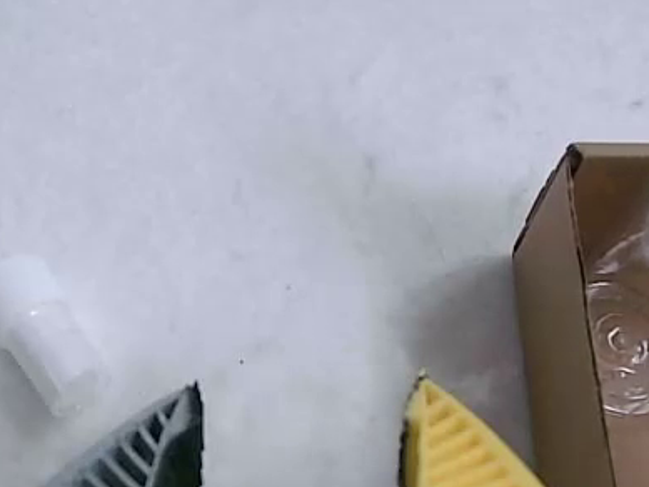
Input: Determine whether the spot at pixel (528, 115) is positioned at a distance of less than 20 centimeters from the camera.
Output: No
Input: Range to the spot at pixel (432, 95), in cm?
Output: Roughly 24.6 centimeters.
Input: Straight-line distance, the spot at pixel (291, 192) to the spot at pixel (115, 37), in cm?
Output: Approximately 7.7 centimeters.
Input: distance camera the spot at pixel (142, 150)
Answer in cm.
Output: It's about 22.4 centimeters away.
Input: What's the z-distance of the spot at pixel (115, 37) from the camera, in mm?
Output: Its depth is about 239 millimeters.
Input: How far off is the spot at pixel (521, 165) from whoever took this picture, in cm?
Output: The depth is 23.9 centimeters.
